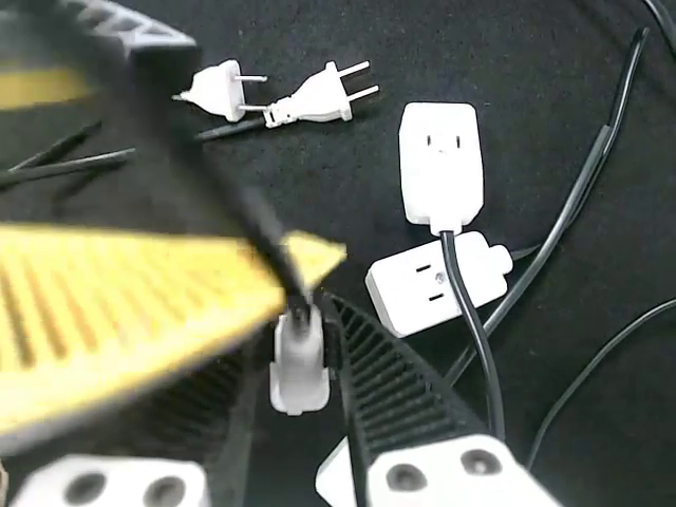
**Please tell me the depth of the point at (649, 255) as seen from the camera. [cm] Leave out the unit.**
20.2

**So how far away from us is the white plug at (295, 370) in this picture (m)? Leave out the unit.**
0.119

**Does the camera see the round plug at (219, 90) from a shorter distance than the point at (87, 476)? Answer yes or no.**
no

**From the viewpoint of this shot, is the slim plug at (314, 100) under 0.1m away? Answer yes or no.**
no

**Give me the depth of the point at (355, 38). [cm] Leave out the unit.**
23.2

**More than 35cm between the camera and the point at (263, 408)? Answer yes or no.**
no

